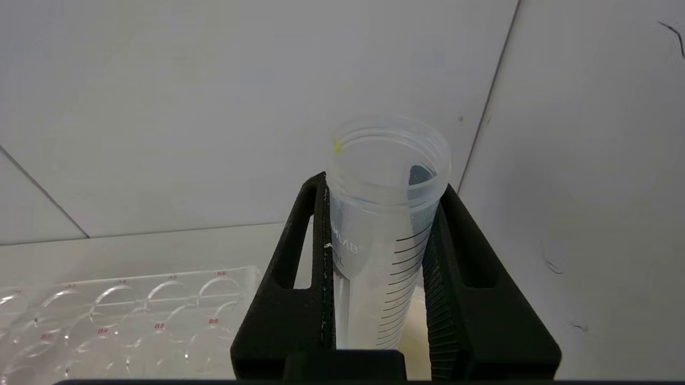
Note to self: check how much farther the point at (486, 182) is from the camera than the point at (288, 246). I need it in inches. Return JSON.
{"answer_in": 7.0}
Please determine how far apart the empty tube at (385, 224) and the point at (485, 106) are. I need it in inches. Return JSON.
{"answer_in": 8.3}
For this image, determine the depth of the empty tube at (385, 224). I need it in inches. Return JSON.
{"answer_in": 5.2}
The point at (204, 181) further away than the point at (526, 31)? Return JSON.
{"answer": true}
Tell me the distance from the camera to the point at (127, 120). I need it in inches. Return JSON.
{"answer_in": 10.8}
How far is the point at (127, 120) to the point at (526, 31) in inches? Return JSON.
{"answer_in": 11.8}
